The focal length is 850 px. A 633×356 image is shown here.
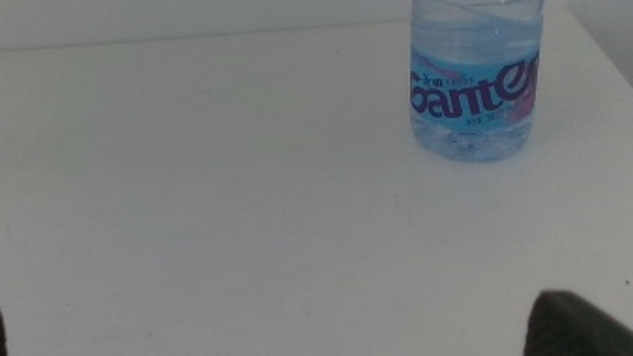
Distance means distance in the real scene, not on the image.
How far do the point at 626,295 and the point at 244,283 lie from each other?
163 millimetres

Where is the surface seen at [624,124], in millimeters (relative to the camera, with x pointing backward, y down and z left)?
(-500, -31, -172)

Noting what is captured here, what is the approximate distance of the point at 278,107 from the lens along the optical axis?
530mm

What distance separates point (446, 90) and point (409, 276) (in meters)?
0.103

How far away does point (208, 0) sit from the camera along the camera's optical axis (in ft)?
2.012

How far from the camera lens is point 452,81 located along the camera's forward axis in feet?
1.429

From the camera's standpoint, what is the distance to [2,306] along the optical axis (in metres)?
0.380

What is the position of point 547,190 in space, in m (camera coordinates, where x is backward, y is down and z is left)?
(-0.449, 0.006, -0.116)

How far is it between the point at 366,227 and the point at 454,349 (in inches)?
3.48

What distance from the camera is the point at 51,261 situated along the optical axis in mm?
407

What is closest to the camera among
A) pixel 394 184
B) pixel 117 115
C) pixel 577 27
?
pixel 394 184

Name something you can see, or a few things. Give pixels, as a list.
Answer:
- water bottle (480,8)

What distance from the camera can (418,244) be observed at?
413 millimetres

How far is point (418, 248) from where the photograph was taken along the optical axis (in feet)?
1.347

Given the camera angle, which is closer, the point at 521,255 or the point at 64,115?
the point at 521,255

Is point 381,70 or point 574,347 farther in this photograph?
point 381,70

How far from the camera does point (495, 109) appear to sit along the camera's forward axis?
442mm

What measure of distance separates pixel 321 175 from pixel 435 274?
99mm
